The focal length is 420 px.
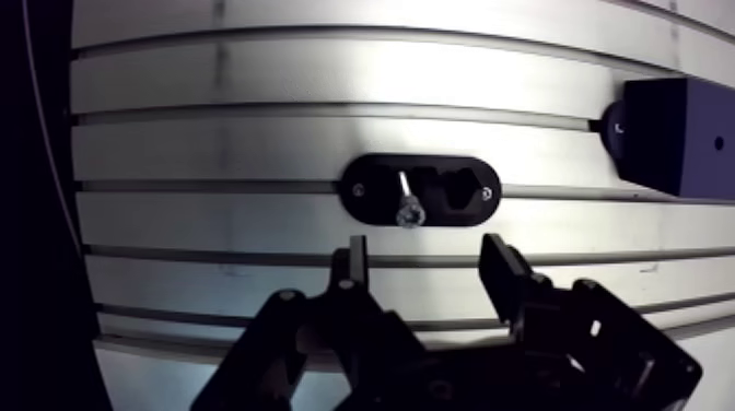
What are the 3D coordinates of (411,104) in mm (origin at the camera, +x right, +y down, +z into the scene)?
(38, -67, 260)

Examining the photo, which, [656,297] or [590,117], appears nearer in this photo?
[590,117]

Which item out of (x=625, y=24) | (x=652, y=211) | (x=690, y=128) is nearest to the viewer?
(x=690, y=128)

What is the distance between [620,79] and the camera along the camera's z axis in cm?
25.2

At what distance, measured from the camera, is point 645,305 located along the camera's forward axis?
29.5 cm

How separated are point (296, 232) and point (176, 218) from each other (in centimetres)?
8.6

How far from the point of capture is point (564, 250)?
280 millimetres

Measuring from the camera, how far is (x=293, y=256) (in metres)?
0.283

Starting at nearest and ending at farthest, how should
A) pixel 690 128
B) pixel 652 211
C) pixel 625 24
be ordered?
pixel 690 128, pixel 625 24, pixel 652 211

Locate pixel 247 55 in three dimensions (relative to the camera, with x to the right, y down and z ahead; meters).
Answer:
(-0.066, -0.099, 0.250)

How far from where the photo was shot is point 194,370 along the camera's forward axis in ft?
0.934

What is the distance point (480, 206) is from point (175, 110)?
8.34 inches

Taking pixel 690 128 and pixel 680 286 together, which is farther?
pixel 680 286

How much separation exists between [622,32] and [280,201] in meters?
0.279

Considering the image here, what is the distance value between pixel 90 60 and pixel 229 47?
0.110 metres

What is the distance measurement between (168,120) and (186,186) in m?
0.047

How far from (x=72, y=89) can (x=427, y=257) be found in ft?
0.943

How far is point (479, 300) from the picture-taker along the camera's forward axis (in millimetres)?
288

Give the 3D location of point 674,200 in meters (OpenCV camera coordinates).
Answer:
(0.269, -0.008, 0.274)

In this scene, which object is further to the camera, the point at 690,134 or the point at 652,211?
the point at 652,211

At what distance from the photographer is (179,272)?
0.283 metres

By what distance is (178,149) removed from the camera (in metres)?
0.263

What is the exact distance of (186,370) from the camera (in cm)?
28.5
